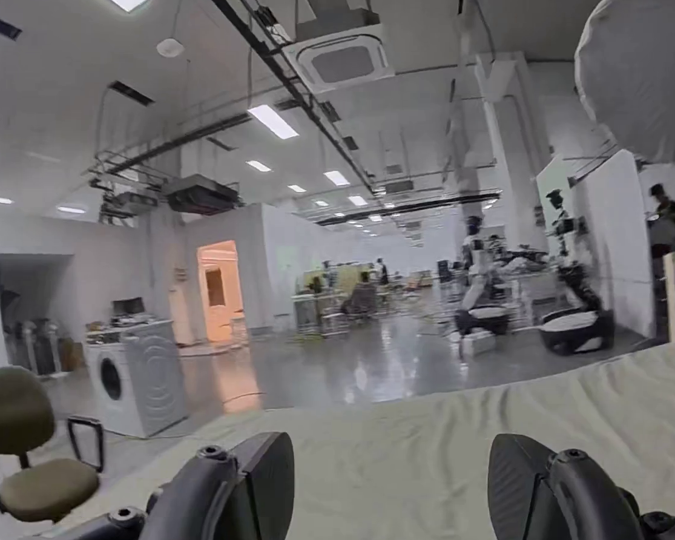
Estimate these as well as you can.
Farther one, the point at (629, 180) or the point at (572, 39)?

The point at (572, 39)

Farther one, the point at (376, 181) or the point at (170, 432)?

The point at (376, 181)

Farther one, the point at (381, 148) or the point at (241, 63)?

The point at (381, 148)

